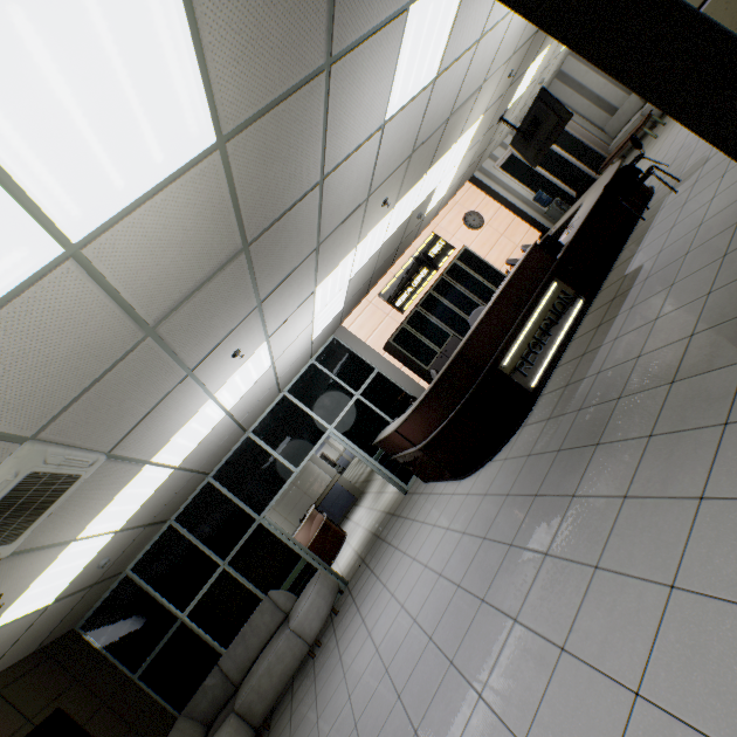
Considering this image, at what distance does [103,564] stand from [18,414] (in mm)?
4061

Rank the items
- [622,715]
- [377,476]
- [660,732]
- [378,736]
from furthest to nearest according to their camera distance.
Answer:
1. [377,476]
2. [378,736]
3. [622,715]
4. [660,732]

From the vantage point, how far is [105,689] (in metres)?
5.46

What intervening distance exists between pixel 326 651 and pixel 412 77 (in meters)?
7.28

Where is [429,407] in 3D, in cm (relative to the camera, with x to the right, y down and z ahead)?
(80, 51, 488)

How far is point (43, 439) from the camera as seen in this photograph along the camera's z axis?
253 cm

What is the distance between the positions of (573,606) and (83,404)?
11.3 feet

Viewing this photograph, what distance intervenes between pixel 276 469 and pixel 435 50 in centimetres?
676

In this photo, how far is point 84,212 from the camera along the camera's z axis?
5.75ft

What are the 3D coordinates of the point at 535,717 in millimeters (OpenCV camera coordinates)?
(876, 1839, 1970)

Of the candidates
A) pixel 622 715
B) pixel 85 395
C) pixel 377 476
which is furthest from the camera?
pixel 377 476

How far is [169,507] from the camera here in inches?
244

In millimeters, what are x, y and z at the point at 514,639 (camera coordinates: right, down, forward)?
(956, 1782, 2461)

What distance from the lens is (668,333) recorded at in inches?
128

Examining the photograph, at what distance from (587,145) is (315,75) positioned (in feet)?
43.3

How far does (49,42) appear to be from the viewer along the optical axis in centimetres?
127

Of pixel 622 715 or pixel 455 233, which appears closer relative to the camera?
pixel 622 715

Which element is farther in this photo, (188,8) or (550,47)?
(550,47)

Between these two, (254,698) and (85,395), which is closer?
(85,395)

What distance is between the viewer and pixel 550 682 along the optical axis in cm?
203

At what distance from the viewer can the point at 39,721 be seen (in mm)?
4411

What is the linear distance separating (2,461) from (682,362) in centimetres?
473

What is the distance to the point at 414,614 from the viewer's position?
3.88m
